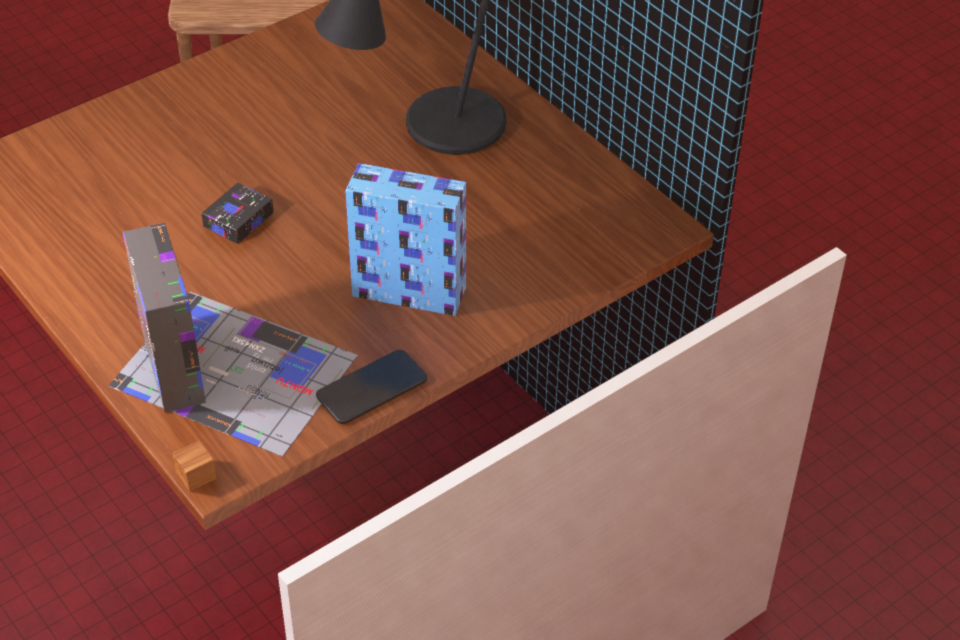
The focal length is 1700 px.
Give me the range from the camera to the box at (407, 238). That's 7.9 feet.
How far are the cube at (194, 465) and the surface at (401, 218) from each other? Looks like 1.5 feet.
closer to camera: the surface at (857, 397) or the surface at (438, 272)? Pretty sure it's the surface at (438, 272).
Which is nearer to the camera, would you say: the surface at (103, 27) or the surface at (206, 438)? The surface at (206, 438).
